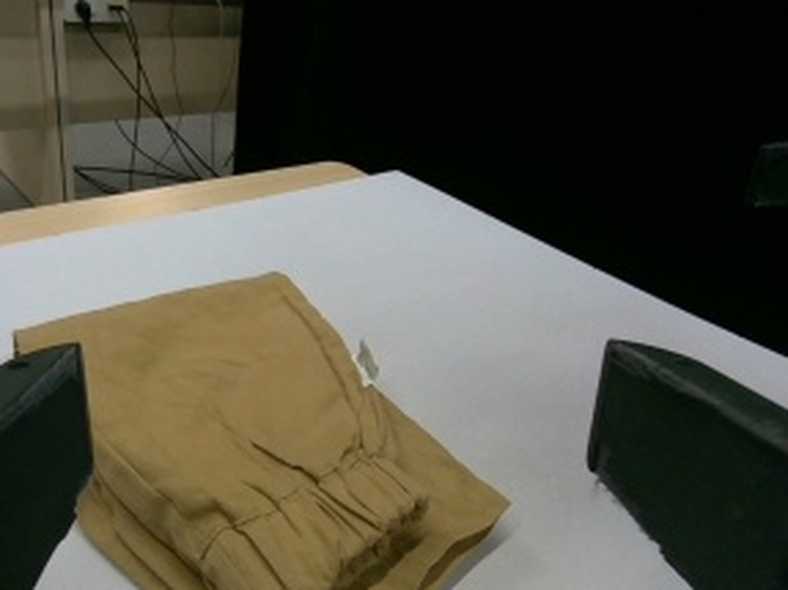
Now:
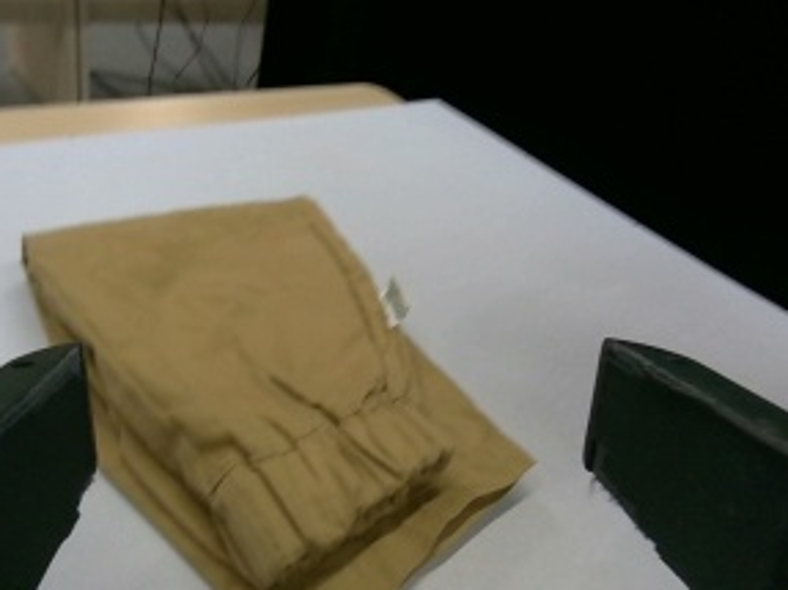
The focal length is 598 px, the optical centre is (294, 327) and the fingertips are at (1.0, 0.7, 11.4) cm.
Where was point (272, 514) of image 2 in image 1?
[259, 574]
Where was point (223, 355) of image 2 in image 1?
[206, 427]
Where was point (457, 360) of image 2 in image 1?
[430, 413]
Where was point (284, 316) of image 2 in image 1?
[262, 386]
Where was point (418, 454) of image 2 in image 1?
[395, 504]
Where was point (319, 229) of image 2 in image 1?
[292, 300]
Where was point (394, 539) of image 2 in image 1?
[379, 589]
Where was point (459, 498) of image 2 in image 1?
[440, 543]
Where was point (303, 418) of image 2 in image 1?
[285, 480]
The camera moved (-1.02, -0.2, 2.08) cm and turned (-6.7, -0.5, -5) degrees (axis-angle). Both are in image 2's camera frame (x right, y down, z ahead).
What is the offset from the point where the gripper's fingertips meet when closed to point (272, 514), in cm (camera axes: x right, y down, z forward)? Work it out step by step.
Same point in image 1: (259, 574)
Lens distortion: small
Corrected for the turn = (259, 574) rotated by (6.7, 0.5, 5) degrees = (248, 492)
Parallax in x = 248 - 272 = -24 px
Pixels from centre = 248 - 294 = -46 px
Depth = (focal length · move right - pixels from centre · move ahead) / parallax = (598 · (-1.02) - (-46) · 2.08) / (-24) = (-609.96 - (-95.68)) / (-24) = -514.28 / (-24) = 21.4 cm
Right of the camera = (x - centre x) · depth / focal length = (272 - 294) · 21.4 / 598 = -0.8 cm
Down from the camera = (y - centre y) · depth / focal length = (514 - 327) · 21.4 / 598 = 6.7 cm
Offset = (right, down, depth) - fingertips = (-0.8, 6.7, 21.4) - (1.0, 0.7, 11.4) = (-1.8, 6.0, 10.0) cm
Would the fingertips close on that exact spot? no
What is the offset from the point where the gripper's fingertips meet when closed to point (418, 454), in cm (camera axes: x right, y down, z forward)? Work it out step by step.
Same point in image 1: (395, 504)
Lens distortion: small
Corrected for the turn = (395, 504) rotated by (6.7, 0.5, 5) degrees = (385, 438)
Parallax in x = 385 - 418 = -33 px
Pixels from centre = 385 - 294 = 91 px
Depth = (focal length · move right - pixels from centre · move ahead) / parallax = (598 · (-1.02) - 91 · 2.08) / (-33) = (-609.96 - 189.28) / (-33) = -799.24 / (-33) = 24.2 cm
Right of the camera = (x - centre x) · depth / focal length = (418 - 294) · 24.2 / 598 = 5.0 cm
Down from the camera = (y - centre y) · depth / focal length = (454 - 327) · 24.2 / 598 = 5.1 cm
Offset = (right, down, depth) - fingertips = (5.0, 5.1, 24.2) - (1.0, 0.7, 11.4) = (4.0, 4.4, 12.8) cm
Would the fingertips close on that exact spot? no
